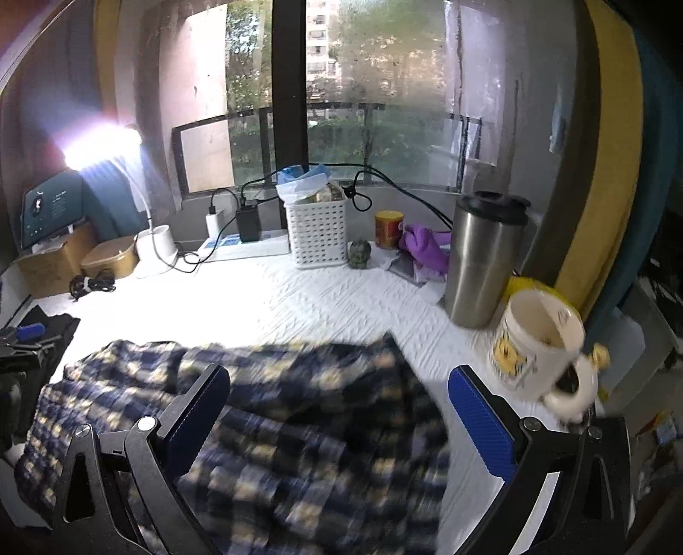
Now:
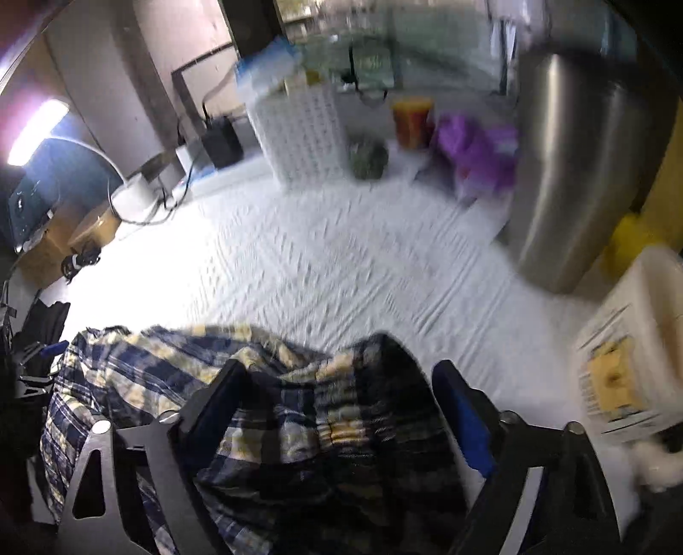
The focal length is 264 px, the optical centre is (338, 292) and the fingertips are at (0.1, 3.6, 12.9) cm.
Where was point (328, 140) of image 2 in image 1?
[335, 239]
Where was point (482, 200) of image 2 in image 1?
[429, 282]
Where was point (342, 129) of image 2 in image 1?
[345, 233]
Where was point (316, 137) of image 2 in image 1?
[328, 236]
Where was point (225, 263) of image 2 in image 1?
[261, 310]
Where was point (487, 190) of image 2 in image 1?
[434, 274]
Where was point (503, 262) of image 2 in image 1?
[443, 314]
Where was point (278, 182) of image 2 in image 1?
[295, 261]
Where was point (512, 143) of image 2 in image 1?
[451, 245]
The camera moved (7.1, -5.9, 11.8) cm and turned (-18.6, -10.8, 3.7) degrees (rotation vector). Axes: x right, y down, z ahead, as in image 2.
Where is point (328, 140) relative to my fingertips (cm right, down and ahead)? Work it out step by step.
Same point in image 1: (335, 239)
Lens distortion: large, but it mostly cancels out here
Without the rotation = (335, 239) rotated by (18.6, 10.8, -3.7) degrees = (382, 137)
Disparity in x = 382 − 328 = 54 px
Pixels from centre = 382 − 338 = 44 px
Depth = (focal length × move right − pixels from centre × move ahead) / disparity = (264 × 7.1 − 44 × 11.8) / 54 = (1874.4 − 519.2) / 54 = 1355.2 / 54 = 25.1 cm
Right of the camera ≈ -1.1 cm
Down from the camera ≈ -16.5 cm
Offset = (right, down, depth) − fingertips = (-1.1, -16.5, 25.1) − (0.1, 3.6, 12.9) = (-1.2, -20.1, 12.2) cm
Between the fingers? no
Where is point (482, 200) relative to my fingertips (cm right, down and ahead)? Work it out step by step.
Same point in image 1: (429, 282)
Lens distortion: too large to triangulate
Estimated depth ≈ 19.2 cm
Right of the camera ≈ 12.3 cm
Down from the camera ≈ -8.0 cm
Offset = (right, down, depth) − fingertips = (12.3, -8.0, 19.2) − (0.1, 3.6, 12.9) = (12.2, -11.6, 6.3) cm
Between the fingers? no
